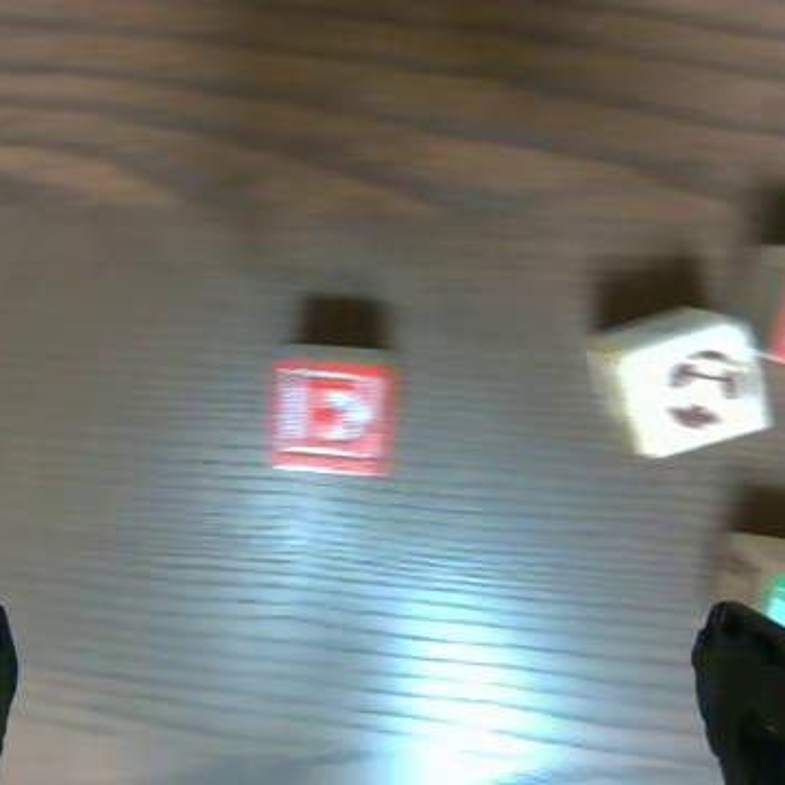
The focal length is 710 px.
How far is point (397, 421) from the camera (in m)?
0.219
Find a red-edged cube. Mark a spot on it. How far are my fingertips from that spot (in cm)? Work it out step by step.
Where the fingertips would meet: pixel (340, 643), depth ≈ 9.5 cm
Red-edged cube: pixel (334, 384), depth ≈ 18.7 cm
Ahead = object depth - fingertip depth = 18.7 - 9.5 = 9.2 cm
Right of the fingertips ≈ -0.2 cm
Down from the fingertips ≈ -3.6 cm
Straight-line distance = √(ahead² + right² + down²) = √(9.2² + (-0.2)² + (-3.6)²) = 9.9 cm
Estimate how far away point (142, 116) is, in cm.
20.6
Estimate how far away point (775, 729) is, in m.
0.074
